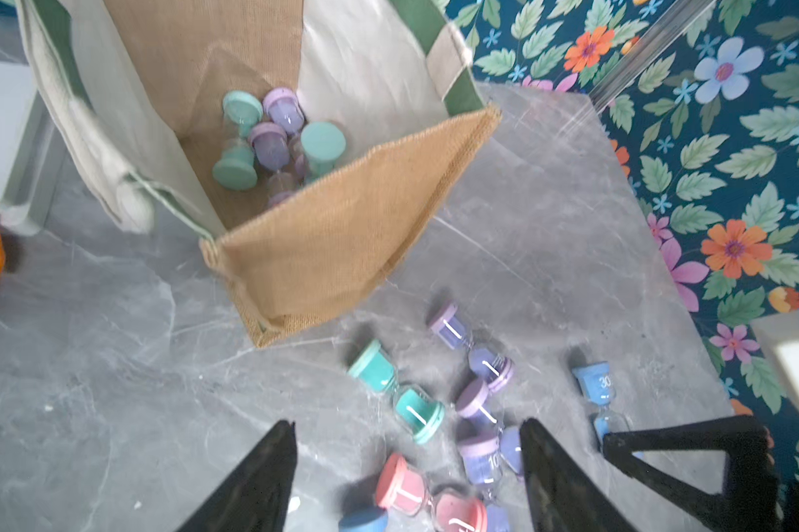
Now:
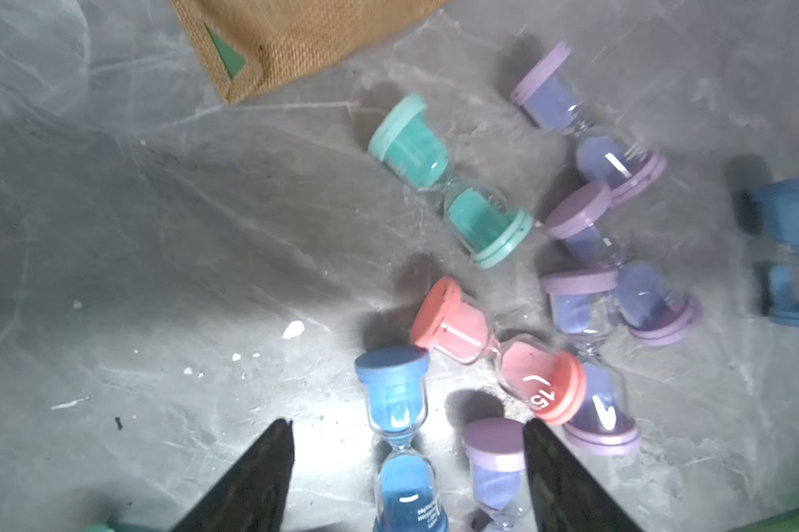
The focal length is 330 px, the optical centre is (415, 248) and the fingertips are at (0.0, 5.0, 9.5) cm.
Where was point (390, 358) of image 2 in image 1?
[361, 518]
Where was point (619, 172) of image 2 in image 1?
[492, 372]
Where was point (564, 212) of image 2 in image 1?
[465, 399]
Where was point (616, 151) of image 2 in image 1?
[489, 358]
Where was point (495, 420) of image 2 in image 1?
out of view
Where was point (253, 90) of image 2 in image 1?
[276, 338]
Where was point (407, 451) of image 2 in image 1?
out of view
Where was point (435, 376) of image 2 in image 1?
[392, 528]
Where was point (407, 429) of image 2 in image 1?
out of view
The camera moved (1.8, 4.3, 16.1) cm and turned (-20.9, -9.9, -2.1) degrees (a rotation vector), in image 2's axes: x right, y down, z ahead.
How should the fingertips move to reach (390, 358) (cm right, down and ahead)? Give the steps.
Same point in image 1: (361, 518)
Lens distortion: small
With the camera's turn undone = (361, 518) rotated by (20.9, 9.9, 2.1) degrees = (418, 355)
Parallax in x = 418 - 390 = 28 px
Pixels from centre = 418 - 415 = 3 px
Depth = (focal length * move right - pixels from centre * move ahead) / parallax = (330 * 1.8 - 3 * 16.1) / 28 = (594 - 48.3) / 28 = 545.7 / 28 = 19.5 cm
Right of the camera: about -1.5 cm
Down from the camera: about 6.1 cm
From the fingertips = (right, down, depth) - fingertips = (-1.5, 6.1, 19.5) - (0.0, 5.0, 9.5) = (-1.5, 1.1, 10.0) cm
Between the fingers? no
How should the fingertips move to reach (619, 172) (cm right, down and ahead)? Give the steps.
Same point in image 1: (492, 372)
Lens distortion: small, but non-square pixels can throw off triangulation
Depth by eye: about 20.7 cm
Right of the camera: about 12.8 cm
Down from the camera: about -4.5 cm
From the fingertips = (right, down, depth) - fingertips = (12.8, -4.5, 20.7) - (0.0, 5.0, 9.5) = (12.8, -9.5, 11.2) cm
Between the fingers? no
